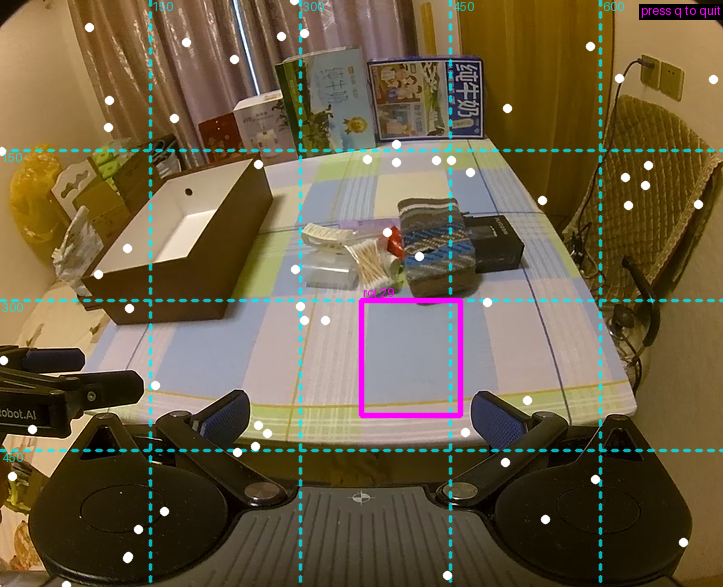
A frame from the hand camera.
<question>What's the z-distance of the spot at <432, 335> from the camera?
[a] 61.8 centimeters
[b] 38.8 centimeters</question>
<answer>b</answer>
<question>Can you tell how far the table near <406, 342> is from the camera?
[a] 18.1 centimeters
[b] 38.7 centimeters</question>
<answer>b</answer>
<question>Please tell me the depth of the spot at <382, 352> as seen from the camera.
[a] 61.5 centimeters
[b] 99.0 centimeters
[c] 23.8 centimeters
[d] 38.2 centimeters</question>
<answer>d</answer>
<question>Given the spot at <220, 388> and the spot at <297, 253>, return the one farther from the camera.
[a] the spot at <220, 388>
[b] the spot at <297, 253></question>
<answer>b</answer>
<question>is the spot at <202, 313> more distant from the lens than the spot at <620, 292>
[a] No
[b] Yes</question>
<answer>a</answer>
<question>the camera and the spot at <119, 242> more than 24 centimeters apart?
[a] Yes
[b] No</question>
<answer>a</answer>
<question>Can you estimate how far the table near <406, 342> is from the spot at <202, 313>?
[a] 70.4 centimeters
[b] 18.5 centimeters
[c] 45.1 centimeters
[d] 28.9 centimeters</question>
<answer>d</answer>
